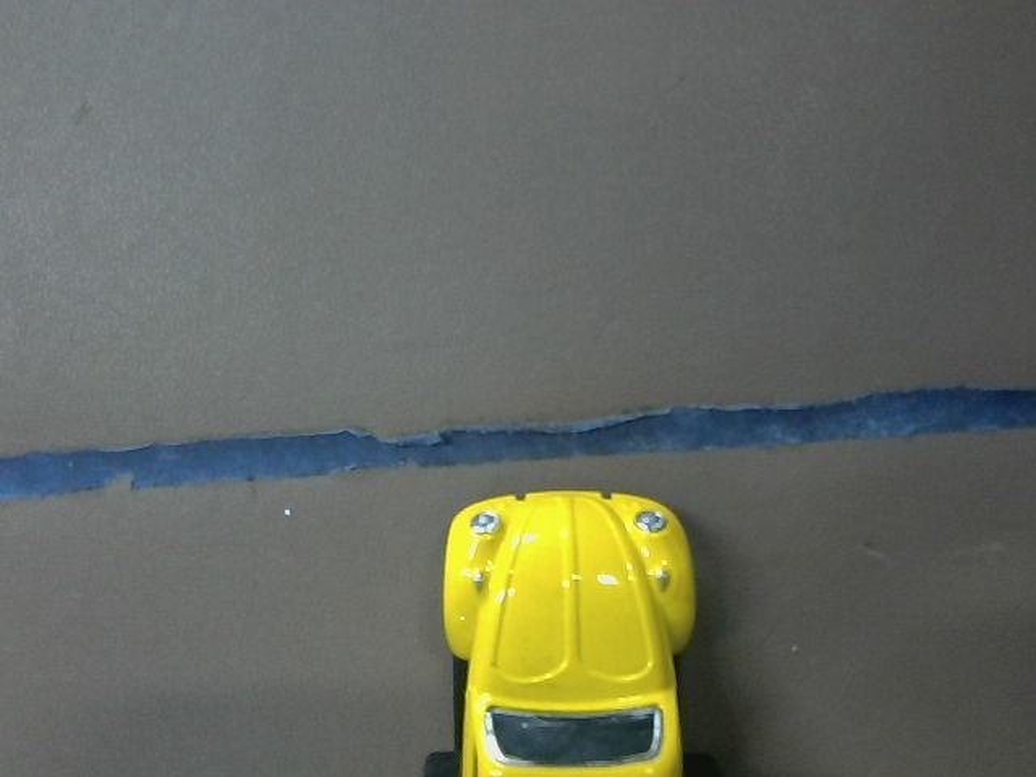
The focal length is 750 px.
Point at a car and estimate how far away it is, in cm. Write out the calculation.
Location: (570, 583)
Edge pixels: (445, 633), (690, 633)
Apparent size = 690 - 445 = 245 px
Actual size: about 4.4 cm
Distance = focal length * actual size / apparent size = 750 * 4.4 / 245 = 13.5 cm
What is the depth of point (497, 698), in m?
0.118
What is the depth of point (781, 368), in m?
0.157
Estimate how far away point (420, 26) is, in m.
0.162
